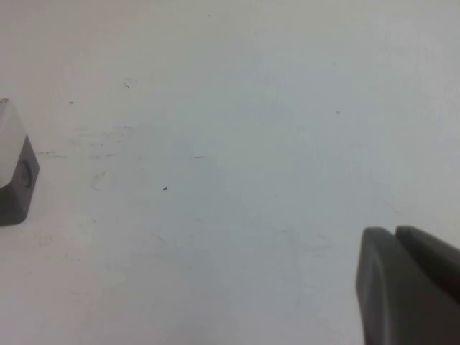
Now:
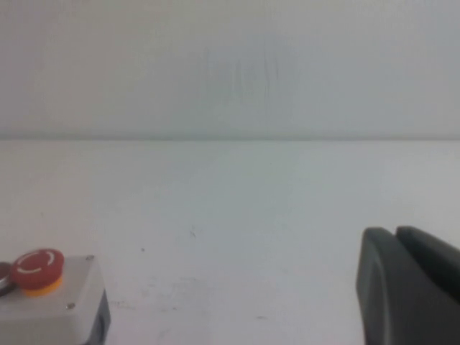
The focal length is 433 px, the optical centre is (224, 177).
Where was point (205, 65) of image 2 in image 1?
out of view
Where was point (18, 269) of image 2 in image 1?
out of view
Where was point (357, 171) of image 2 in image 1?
[300, 18]
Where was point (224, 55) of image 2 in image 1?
out of view
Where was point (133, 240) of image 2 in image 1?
[59, 93]
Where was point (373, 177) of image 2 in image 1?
[315, 23]
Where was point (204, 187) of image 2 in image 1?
[136, 38]
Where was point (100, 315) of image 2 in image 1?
[25, 162]
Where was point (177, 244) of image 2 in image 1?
[108, 95]
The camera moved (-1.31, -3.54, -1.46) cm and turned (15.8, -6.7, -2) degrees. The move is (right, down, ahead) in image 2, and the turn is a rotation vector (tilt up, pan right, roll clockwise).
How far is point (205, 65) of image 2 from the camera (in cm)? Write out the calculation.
Same point in image 1: out of view, so can't triangulate
Estimated depth ~ 72.8 cm
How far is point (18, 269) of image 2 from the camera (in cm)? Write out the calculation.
Same point in image 1: out of view, so can't triangulate
Estimated depth ~ 32.4 cm
